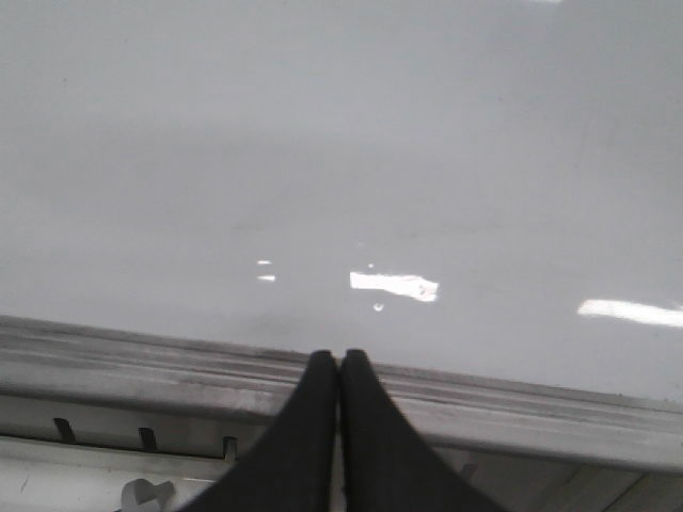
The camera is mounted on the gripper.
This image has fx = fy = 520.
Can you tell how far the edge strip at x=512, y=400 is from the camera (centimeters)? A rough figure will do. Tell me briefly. Approximately 16 cm.
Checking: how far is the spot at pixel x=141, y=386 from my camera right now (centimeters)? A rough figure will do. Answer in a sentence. It's 15 cm away.
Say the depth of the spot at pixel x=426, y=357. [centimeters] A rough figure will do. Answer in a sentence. It's about 16 cm away.
